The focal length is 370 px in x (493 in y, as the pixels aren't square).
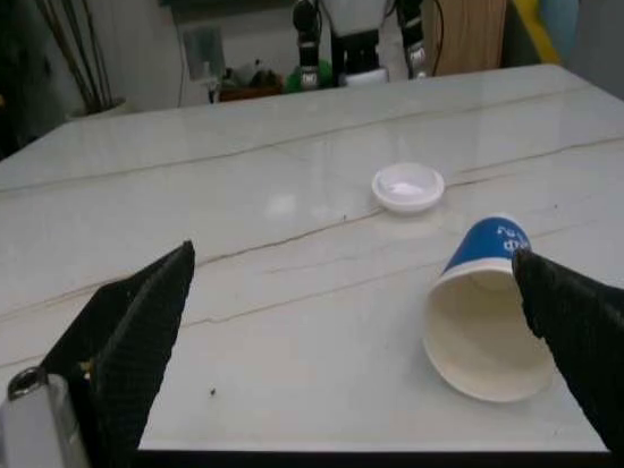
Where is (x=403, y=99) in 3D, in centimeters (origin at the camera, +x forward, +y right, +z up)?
(81.1, 20.2, 22.3)

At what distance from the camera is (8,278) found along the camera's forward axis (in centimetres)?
47.5

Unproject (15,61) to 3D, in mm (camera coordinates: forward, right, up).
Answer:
(2536, -2050, 892)

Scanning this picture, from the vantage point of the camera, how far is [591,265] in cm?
35.5

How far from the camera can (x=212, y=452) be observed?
265mm

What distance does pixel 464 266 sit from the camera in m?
0.256

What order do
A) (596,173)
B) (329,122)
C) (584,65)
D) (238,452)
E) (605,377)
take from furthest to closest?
(584,65), (329,122), (596,173), (238,452), (605,377)

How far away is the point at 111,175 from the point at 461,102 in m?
0.696

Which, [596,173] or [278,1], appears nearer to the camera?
[596,173]

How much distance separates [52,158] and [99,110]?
191.2 centimetres

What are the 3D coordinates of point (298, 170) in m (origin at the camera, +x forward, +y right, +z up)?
(0.604, -0.021, 0.078)

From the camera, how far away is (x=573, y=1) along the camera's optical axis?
1917 millimetres

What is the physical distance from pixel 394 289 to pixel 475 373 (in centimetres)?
10.5

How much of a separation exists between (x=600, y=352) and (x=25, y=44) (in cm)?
339.9

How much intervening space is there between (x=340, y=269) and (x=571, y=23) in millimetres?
2162

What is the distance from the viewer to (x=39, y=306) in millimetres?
420

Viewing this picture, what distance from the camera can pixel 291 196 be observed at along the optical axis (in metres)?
0.541

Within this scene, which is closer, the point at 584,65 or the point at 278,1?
the point at 584,65

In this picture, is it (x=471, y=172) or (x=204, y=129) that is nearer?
(x=471, y=172)

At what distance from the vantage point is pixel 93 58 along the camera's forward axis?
2.499 metres

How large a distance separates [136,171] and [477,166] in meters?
0.593

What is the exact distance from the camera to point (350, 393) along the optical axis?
0.936 ft

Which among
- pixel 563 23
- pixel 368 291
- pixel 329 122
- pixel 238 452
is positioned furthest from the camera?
pixel 563 23
